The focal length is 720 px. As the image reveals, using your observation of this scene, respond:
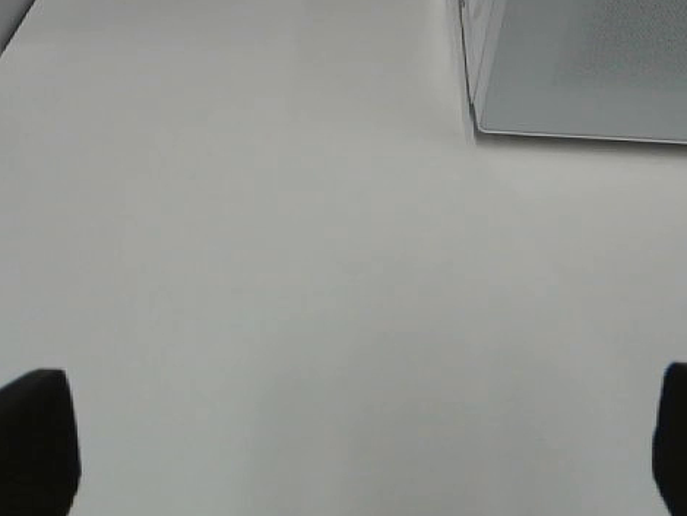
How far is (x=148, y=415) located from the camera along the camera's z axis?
1.229ft

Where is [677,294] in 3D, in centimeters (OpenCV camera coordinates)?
(20.0, 2.2, 43.0)

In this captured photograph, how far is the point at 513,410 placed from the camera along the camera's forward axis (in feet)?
1.249

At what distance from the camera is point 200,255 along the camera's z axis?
44.4 centimetres

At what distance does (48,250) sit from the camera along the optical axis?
1.455 ft

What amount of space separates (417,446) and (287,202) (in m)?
0.185

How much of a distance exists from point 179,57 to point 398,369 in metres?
0.323

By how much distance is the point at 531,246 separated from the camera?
453 mm

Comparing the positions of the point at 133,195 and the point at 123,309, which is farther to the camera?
the point at 133,195

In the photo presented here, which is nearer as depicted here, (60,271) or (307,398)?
(307,398)

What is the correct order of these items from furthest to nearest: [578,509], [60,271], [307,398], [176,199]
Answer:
[176,199], [60,271], [307,398], [578,509]

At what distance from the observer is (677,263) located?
444 mm

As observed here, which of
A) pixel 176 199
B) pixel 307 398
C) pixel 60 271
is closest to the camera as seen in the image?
pixel 307 398

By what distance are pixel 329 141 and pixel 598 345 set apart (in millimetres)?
229

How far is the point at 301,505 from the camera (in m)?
0.347

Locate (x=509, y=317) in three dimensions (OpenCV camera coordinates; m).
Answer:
(0.096, 0.035, 0.418)

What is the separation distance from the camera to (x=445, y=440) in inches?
14.52

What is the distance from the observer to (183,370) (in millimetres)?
392

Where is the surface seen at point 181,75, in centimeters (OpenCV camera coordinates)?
(-12.4, -14.1, 55.6)

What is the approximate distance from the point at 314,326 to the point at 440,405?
0.083m

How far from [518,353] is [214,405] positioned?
16.8cm

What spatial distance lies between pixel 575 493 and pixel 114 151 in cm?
36.1
